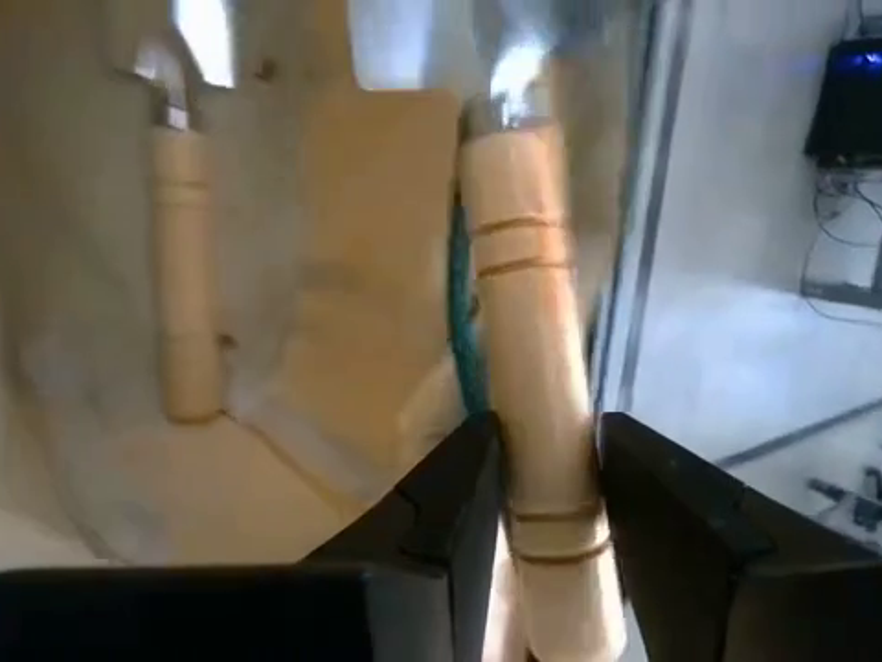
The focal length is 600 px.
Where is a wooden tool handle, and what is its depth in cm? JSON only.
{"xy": [530, 350], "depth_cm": 9.7}
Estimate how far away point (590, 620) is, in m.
0.096
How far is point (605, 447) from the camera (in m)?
0.099
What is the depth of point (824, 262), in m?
2.957
